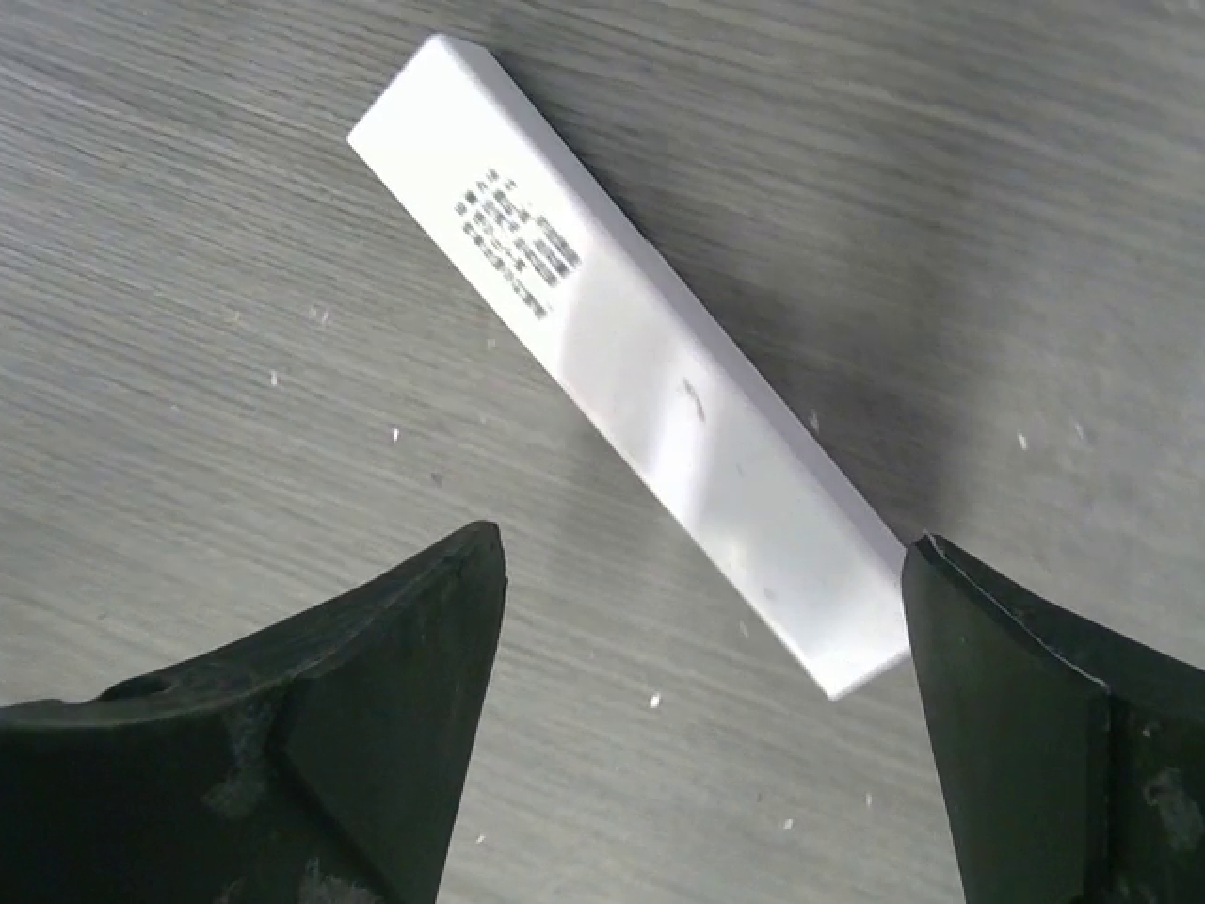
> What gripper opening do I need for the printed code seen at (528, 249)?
approximately 1.4 centimetres
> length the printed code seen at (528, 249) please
approximately 2.4 centimetres
